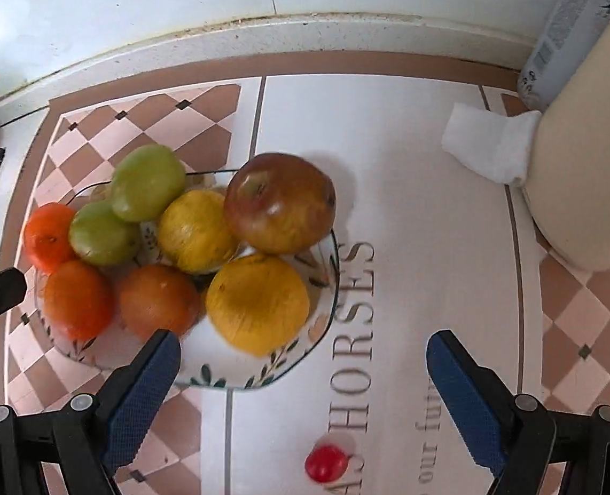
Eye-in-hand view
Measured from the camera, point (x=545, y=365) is 20.3 centimeters away.
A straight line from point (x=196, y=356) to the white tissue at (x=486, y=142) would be 29.4 centimeters long.
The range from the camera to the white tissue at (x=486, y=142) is 24.7 centimeters.
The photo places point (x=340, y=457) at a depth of 18.8 centimeters.
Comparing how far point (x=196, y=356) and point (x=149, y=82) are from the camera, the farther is point (x=149, y=82).
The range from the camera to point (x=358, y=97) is 28.3 centimeters.
